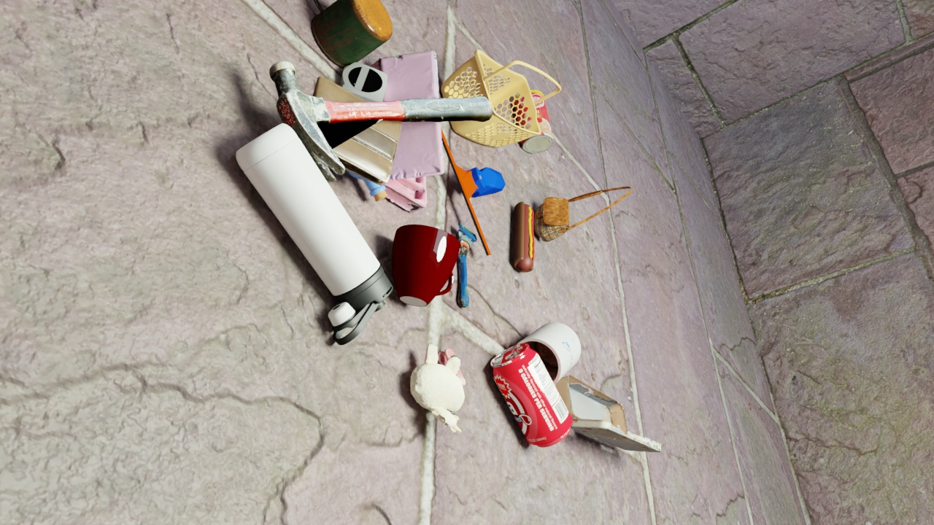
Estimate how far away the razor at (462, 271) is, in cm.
101.3
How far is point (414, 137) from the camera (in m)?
0.908
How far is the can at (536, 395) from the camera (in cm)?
98.1
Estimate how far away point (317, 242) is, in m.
0.696
